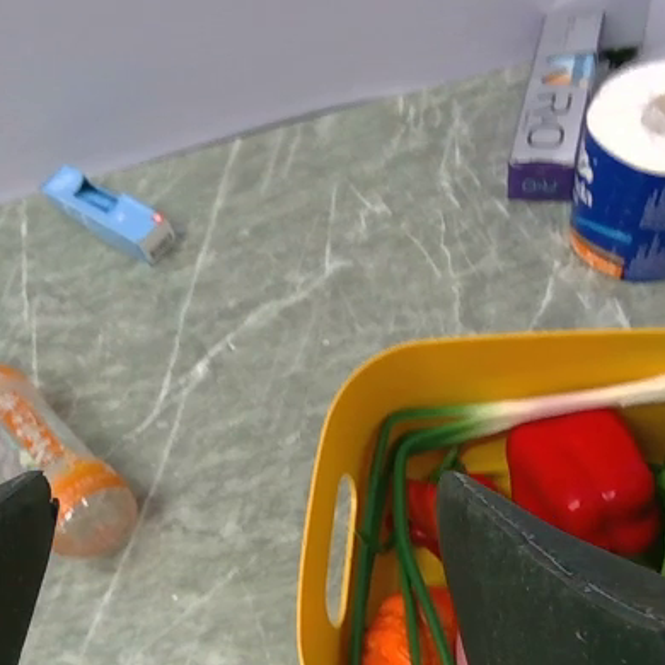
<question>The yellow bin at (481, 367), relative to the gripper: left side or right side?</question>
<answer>right</answer>
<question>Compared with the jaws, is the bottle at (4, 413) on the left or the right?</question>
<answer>left</answer>
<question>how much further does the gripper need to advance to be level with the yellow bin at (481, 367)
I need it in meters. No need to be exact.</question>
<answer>0.17</answer>
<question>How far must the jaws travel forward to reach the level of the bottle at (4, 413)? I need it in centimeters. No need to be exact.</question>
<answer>23</answer>
